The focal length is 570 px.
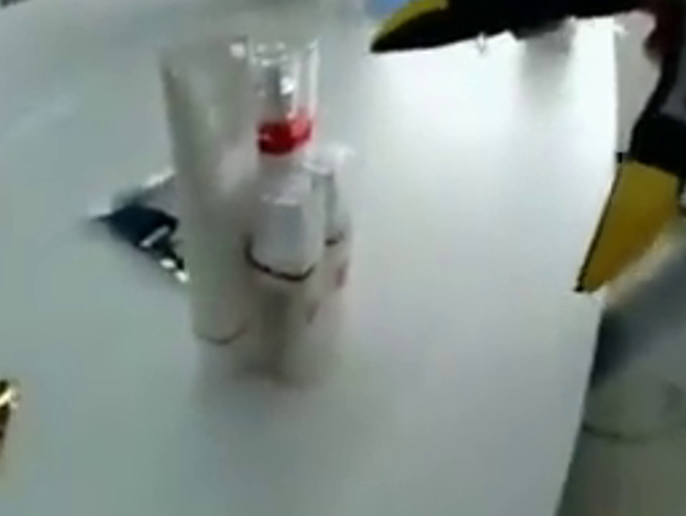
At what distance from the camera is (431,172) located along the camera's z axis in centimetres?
49.4

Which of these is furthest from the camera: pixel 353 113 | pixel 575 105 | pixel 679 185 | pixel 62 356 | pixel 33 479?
pixel 575 105

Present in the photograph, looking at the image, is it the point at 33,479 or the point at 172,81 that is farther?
the point at 33,479

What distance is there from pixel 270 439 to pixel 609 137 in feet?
1.791

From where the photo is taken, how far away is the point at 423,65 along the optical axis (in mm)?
714

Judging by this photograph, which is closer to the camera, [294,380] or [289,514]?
[289,514]

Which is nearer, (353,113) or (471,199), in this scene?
(471,199)

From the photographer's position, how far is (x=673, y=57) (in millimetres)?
177

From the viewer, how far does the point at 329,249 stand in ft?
0.904

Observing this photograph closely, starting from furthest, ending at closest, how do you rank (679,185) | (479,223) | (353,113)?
(353,113), (479,223), (679,185)

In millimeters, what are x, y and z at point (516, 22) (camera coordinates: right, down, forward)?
(86, -111, 246)

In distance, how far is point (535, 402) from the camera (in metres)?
0.309

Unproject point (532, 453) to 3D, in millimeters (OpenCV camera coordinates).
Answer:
(106, 102, 283)

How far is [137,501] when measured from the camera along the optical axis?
0.238 m

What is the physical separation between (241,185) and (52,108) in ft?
1.467

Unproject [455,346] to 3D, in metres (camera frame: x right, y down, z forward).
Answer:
(0.069, 0.052, 0.338)

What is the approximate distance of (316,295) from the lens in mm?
274

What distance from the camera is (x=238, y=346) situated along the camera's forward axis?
0.285 metres

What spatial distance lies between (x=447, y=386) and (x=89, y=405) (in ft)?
0.654

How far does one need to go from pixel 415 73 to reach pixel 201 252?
20.64 inches

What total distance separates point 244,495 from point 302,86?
198 millimetres

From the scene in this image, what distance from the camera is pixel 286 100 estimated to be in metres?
0.259

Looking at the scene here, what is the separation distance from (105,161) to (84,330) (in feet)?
0.690
